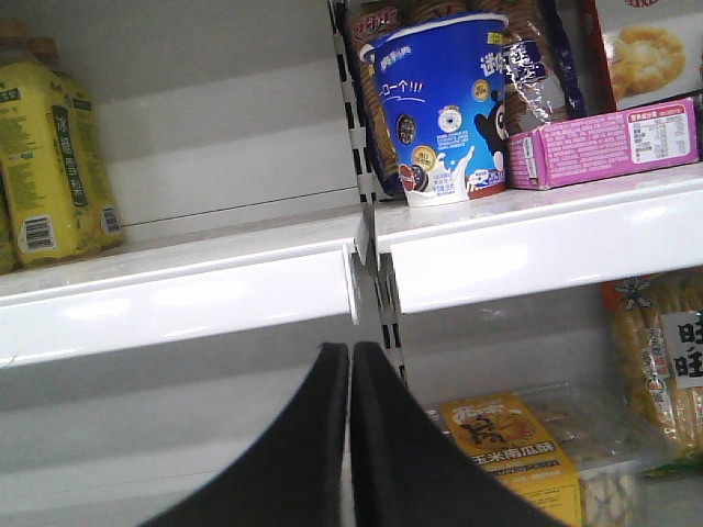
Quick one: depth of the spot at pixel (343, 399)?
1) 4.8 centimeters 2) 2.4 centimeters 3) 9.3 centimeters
3) 9.3 centimeters
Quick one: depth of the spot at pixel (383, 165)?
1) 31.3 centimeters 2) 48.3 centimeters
2) 48.3 centimeters
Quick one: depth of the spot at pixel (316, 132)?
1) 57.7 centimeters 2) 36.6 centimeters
1) 57.7 centimeters
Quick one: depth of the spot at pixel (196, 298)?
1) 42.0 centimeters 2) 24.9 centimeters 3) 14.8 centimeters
2) 24.9 centimeters
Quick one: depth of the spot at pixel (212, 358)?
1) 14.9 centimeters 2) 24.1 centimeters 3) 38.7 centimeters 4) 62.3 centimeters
4) 62.3 centimeters
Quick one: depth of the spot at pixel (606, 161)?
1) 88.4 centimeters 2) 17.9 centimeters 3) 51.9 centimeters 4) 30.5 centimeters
4) 30.5 centimeters
